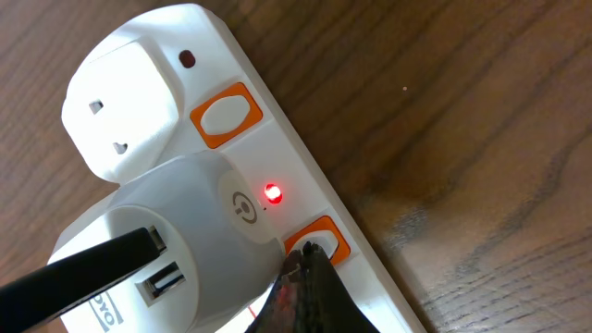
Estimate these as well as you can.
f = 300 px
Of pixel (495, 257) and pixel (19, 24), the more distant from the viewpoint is pixel (19, 24).
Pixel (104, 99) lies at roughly 4 inches from the camera.
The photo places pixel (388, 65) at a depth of 4 inches.
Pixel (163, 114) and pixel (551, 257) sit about 5 inches from each other.
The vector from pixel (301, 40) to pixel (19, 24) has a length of 6 inches.
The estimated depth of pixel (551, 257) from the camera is 4 inches.
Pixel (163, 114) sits 4 inches from the camera.
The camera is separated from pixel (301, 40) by 4 inches.
